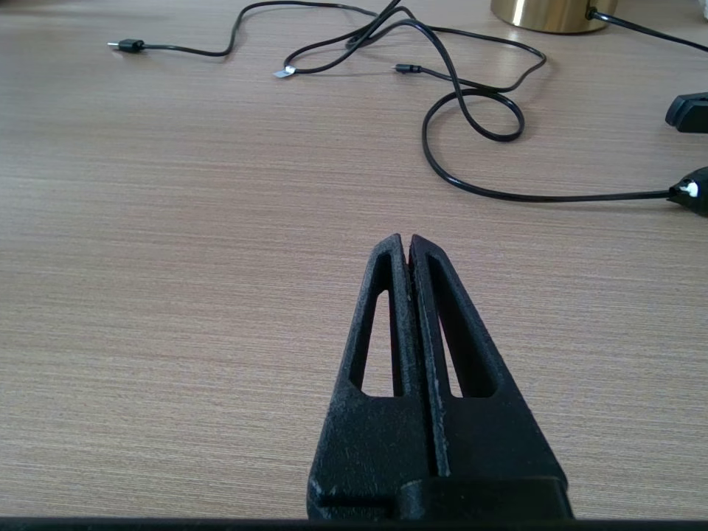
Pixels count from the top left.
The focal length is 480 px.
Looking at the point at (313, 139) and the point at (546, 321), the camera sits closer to the point at (546, 321).
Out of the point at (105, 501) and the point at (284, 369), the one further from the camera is the point at (284, 369).
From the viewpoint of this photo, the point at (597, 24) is 44.9 cm away.
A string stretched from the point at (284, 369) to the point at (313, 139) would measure 17.8 cm.
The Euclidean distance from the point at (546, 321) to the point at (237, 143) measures 22.7 cm.
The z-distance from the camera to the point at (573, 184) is 29.9 cm.
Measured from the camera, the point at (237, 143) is 32.8 cm away.
